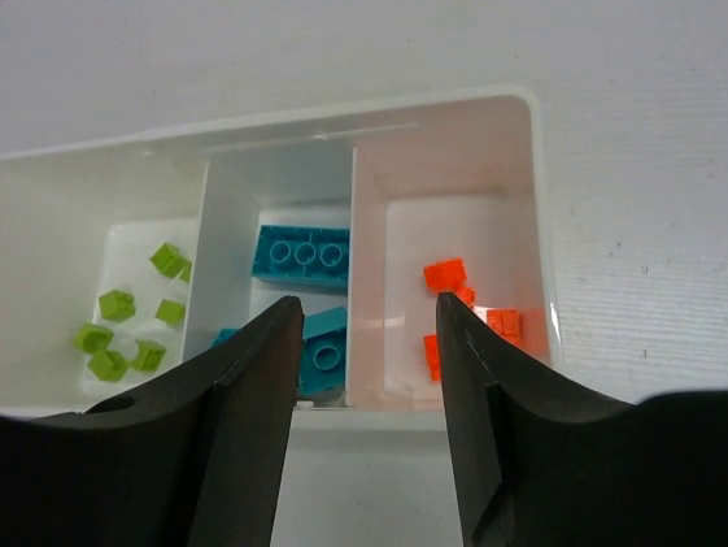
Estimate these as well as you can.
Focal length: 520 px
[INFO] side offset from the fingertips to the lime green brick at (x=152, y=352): 14 cm to the left
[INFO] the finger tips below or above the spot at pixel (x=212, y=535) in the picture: above
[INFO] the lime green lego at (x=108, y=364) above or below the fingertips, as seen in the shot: below
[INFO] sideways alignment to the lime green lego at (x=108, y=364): 17 cm to the left
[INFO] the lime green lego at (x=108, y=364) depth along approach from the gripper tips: 7 cm
